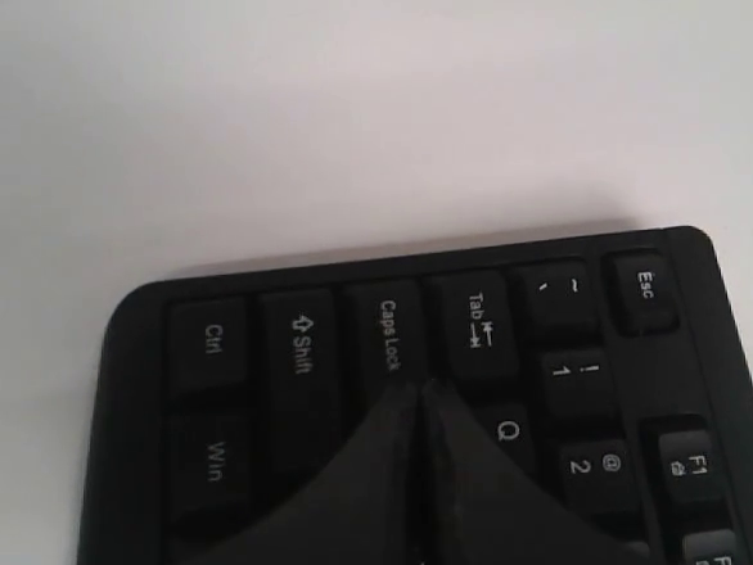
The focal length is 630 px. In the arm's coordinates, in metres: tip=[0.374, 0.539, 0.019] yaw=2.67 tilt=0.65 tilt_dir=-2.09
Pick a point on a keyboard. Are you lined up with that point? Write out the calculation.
Keyboard: at (589, 349)
Going straight down, the gripper lands at: (409, 462)
Error right in the picture ≈ 0.037 m
Error up in the picture ≈ 0.024 m
Picture right, in the arm's axes = (cos(yaw), sin(yaw)) = (cos(2.67), sin(2.67)) = (-0.891, 0.454)
Picture up, in the arm's axes = (-sin(yaw), cos(yaw)) = (-0.454, -0.891)
Move = error right × picture right + error up × picture up = 0.037 × (-0.891, 0.454) + 0.024 × (-0.454, -0.891) = (-0.044, -0.005) m
New position = tip + move = (0.374, 0.539) + (-0.044, -0.005) = (0.330, 0.534) m
Length of the move = √((-0.044)² + (-0.005)²) = 0.044 m
Lined up (within 0.02 m)? 0.044 ≥ 0.02, so no
